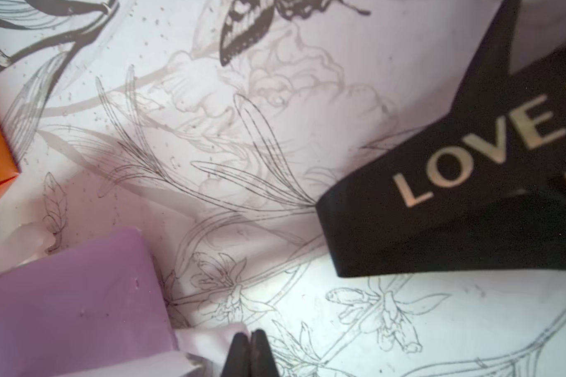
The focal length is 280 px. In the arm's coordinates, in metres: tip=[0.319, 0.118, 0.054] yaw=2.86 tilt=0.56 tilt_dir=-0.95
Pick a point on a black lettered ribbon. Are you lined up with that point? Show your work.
Black lettered ribbon: at (504, 186)
Going straight down, the gripper lands at: (292, 287)
Error right in the image ≈ 0.068 m
Error up in the image ≈ 0.054 m
Image right, in the arm's axes = (cos(yaw), sin(yaw)) = (cos(2.86), sin(2.86)) = (-0.961, 0.278)
Image up, in the arm's axes = (-sin(yaw), cos(yaw)) = (-0.278, -0.961)
Move = error right × image right + error up × image up = 0.068 × (-0.961, 0.278) + 0.054 × (-0.278, -0.961) = (-0.080, -0.033) m
New position = tip + move = (0.319, 0.118) + (-0.080, -0.033) = (0.239, 0.085) m
Length of the move = √((-0.080)² + (-0.033)²) = 0.087 m
Lined up (within 0.02 m)? 0.087 ≥ 0.02, so no
